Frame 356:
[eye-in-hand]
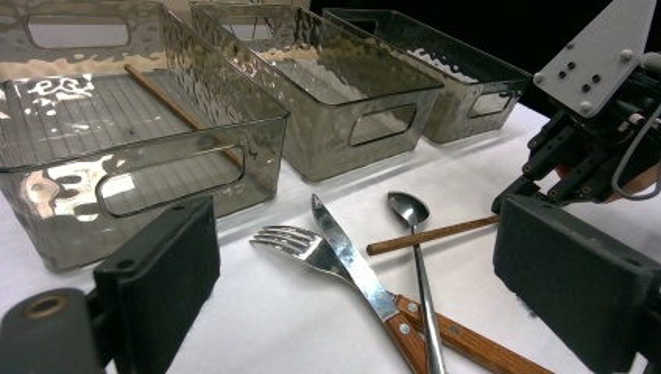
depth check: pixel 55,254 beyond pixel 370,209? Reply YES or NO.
NO
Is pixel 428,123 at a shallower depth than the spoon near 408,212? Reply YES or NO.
NO
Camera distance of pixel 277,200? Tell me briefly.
Depth: 0.272 m.
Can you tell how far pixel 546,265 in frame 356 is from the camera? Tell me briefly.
Its depth is about 0.080 m.
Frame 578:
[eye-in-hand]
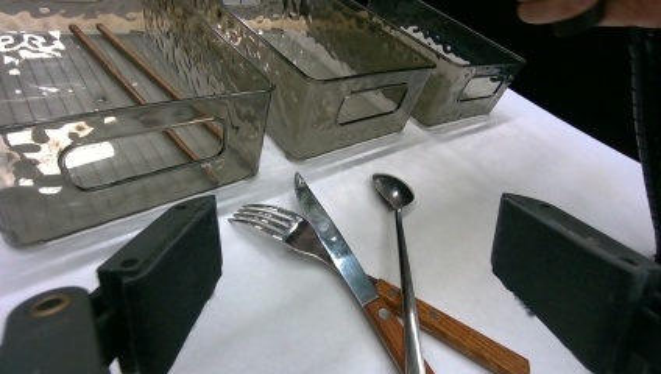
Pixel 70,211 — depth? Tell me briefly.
Approximately 0.177 m.
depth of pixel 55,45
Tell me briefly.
It's 0.316 m away.
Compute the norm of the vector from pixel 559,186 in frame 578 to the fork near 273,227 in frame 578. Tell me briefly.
Best guess: 0.331 m.
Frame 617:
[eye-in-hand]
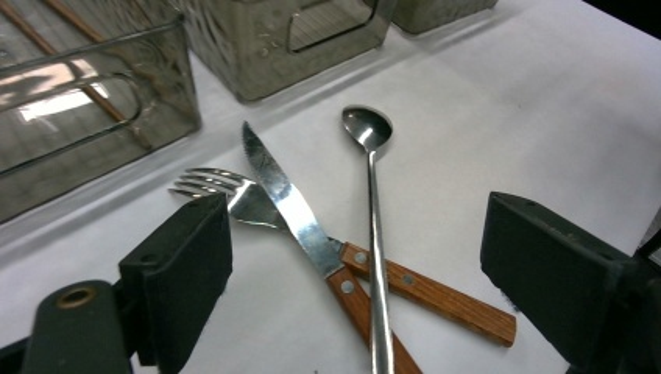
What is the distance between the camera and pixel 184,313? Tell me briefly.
Approximately 0.070 m.
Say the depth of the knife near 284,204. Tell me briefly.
I'd estimate 0.187 m.
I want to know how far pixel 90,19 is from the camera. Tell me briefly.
About 0.258 m from the camera.
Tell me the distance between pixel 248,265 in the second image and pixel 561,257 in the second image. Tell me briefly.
~0.168 m
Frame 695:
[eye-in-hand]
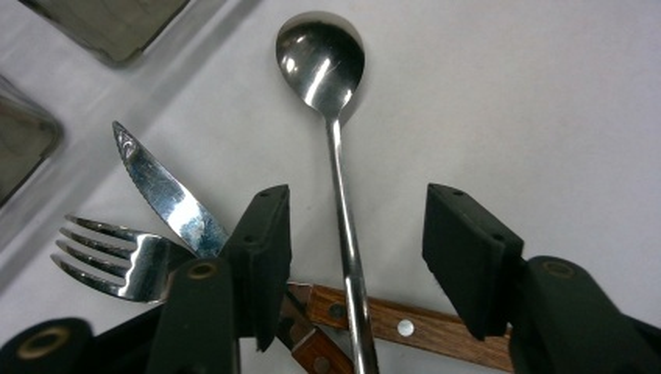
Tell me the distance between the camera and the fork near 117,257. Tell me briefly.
About 0.121 m from the camera.
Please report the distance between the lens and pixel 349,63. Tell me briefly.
0.143 m or so.
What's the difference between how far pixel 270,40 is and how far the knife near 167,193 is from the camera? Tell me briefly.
I'd say 0.024 m.
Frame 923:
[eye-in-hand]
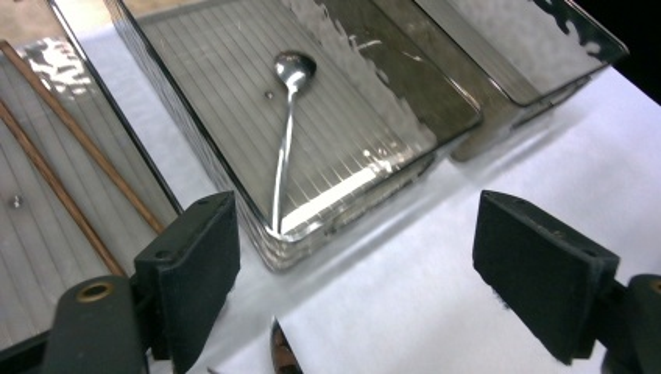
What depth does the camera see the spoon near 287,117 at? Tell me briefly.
I'd estimate 0.275 m.
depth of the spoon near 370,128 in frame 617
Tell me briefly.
I'd estimate 0.238 m.
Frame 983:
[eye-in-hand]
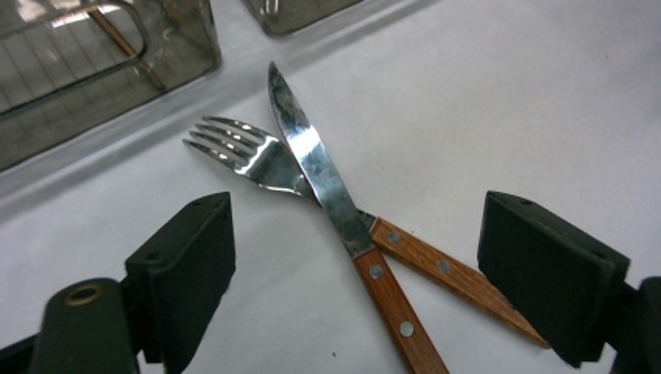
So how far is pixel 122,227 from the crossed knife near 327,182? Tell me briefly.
roughly 0.097 m
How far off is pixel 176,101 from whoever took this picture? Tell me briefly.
Estimated at 0.179 m.
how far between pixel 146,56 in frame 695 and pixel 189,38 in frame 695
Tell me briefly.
About 0.020 m.
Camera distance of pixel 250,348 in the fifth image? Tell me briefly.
Approximately 0.198 m.
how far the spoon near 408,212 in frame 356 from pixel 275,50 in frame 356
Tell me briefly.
About 0.334 m.
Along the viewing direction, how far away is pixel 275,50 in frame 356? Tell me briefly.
0.490 m.
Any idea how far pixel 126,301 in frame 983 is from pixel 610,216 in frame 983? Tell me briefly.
About 0.236 m, straight-line.
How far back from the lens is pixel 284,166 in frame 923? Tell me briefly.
About 0.254 m from the camera.
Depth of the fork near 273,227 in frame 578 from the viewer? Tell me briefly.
About 0.212 m from the camera.
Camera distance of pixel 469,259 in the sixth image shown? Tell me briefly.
Its depth is about 0.171 m.
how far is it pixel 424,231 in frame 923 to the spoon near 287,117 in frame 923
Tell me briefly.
Straight line: 0.140 m.
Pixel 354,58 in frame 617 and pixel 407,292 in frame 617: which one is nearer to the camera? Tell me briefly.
Pixel 407,292 in frame 617 sits closer.
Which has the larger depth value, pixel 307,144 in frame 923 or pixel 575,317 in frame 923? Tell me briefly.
Pixel 307,144 in frame 923 is more distant.
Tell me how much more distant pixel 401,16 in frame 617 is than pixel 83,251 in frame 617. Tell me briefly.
0.144 m behind.
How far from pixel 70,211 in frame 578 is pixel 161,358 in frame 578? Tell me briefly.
It's about 0.159 m.
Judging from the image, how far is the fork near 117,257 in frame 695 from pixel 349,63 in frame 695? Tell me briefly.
0.117 m
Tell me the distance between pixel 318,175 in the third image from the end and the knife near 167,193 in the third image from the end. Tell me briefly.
It's about 0.059 m.
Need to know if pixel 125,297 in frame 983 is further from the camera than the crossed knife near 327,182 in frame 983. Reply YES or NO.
NO
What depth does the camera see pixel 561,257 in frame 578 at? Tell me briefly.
Looks like 0.073 m.
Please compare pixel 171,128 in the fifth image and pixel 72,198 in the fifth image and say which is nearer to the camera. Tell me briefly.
That would be pixel 72,198 in the fifth image.
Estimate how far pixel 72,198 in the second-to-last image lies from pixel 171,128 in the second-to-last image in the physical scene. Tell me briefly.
~0.079 m
